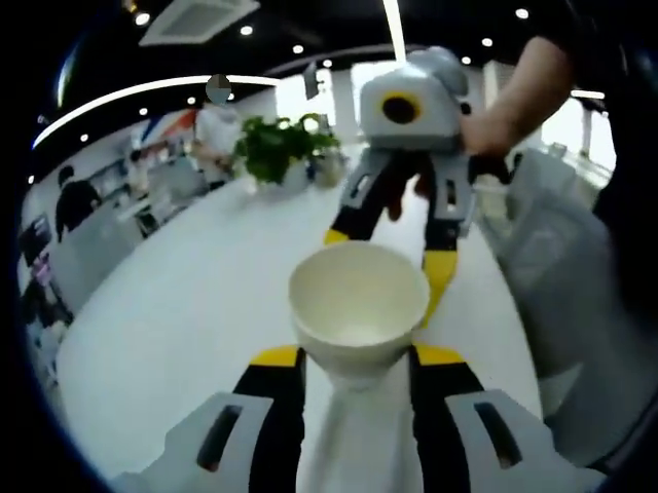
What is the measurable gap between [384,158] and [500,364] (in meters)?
0.251

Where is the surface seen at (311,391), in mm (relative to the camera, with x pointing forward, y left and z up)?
(195, 44, -147)

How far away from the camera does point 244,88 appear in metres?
4.033

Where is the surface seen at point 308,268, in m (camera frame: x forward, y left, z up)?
(0.122, 0.025, -0.009)

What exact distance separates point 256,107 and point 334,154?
5.521 meters

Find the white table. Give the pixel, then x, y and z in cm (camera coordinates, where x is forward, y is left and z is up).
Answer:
[185,308], at (30.3, 30.4, -10.1)

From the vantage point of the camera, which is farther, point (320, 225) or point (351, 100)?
point (351, 100)

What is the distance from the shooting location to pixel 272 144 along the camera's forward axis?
0.565 m

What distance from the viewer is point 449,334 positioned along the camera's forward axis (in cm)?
23.6

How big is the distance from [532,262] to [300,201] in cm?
61.9

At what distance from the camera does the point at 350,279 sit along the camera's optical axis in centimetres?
14.3

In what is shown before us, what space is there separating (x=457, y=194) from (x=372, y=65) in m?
5.462

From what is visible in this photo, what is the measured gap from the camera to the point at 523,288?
26.2 centimetres

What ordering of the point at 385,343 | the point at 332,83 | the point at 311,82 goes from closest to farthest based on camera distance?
the point at 385,343 < the point at 311,82 < the point at 332,83

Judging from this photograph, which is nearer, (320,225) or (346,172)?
(320,225)

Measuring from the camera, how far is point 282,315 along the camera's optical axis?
28.9cm

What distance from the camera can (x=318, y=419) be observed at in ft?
0.553

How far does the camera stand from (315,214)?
0.559 metres
